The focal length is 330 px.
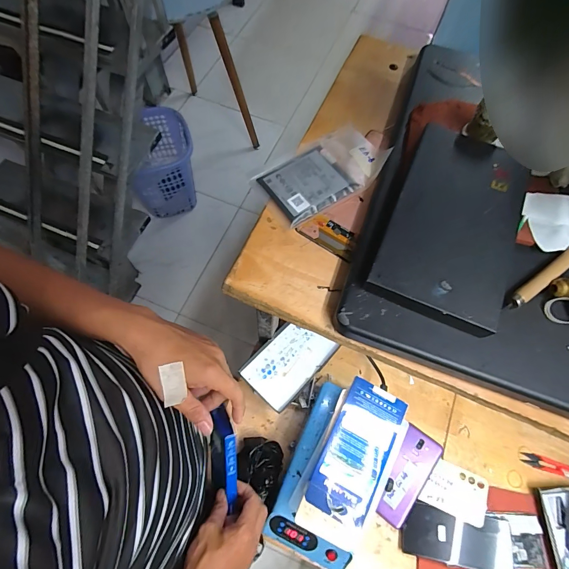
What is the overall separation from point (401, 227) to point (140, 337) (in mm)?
267

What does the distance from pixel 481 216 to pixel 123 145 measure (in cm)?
88.2

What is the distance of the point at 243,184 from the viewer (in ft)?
5.266

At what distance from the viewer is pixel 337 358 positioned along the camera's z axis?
2.190 feet

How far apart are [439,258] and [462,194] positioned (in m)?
0.066

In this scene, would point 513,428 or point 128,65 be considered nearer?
point 513,428

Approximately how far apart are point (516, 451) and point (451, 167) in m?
0.581

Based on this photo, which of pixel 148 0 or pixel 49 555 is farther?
pixel 148 0

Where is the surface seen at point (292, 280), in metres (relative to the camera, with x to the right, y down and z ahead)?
(0.008, -0.004, 0.297)

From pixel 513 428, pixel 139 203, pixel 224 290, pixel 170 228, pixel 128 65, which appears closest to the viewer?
pixel 224 290

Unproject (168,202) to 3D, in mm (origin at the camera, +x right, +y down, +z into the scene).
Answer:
(-506, -360, 1458)

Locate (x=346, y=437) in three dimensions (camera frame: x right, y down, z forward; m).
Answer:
(0.088, 0.217, 0.473)

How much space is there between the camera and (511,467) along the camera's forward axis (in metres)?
0.594

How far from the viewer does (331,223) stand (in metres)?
0.318

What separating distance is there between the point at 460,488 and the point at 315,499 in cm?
28.9

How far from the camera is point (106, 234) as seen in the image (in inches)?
41.65

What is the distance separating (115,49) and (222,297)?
99.8 cm

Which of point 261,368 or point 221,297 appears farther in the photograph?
point 221,297

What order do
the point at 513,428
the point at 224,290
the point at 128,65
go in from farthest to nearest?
the point at 128,65 → the point at 513,428 → the point at 224,290

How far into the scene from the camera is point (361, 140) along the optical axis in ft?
1.166

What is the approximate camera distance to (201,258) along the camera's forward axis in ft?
5.041

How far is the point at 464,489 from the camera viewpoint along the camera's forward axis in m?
0.561

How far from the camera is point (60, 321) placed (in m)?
0.319
